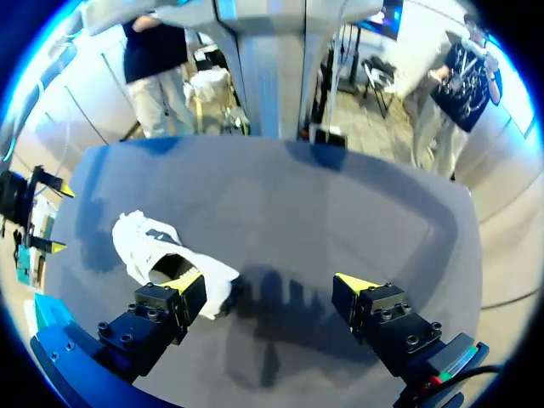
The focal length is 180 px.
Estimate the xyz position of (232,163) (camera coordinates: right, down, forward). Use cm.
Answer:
(-8.4, -9.8, 38.1)

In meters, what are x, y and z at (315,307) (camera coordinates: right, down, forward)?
(0.074, 0.161, 0.255)

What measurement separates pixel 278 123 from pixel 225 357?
768mm

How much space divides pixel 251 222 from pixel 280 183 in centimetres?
9.8

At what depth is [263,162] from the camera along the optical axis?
0.378 meters

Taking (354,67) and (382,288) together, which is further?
(354,67)

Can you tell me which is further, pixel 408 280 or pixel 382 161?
pixel 382 161

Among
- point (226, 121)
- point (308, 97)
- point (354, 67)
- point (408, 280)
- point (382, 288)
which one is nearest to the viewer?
point (382, 288)

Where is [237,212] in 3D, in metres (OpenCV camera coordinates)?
(-0.061, 0.007, 0.332)

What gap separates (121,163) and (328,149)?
61.8cm

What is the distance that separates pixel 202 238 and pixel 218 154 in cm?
20.1

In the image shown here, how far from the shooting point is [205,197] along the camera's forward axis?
0.348 m

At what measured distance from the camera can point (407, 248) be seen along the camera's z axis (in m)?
0.284

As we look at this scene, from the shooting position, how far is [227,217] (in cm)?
32.9

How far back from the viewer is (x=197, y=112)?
1.722 meters

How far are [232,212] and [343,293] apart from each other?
0.275 metres

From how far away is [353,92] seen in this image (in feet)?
5.836

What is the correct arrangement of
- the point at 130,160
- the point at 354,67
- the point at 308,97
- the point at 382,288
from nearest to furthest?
the point at 382,288
the point at 130,160
the point at 308,97
the point at 354,67

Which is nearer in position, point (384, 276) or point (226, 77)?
point (384, 276)

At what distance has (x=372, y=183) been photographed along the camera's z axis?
351 millimetres

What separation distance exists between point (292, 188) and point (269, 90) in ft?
1.424

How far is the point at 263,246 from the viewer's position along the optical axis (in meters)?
0.303

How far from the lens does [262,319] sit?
0.820 ft
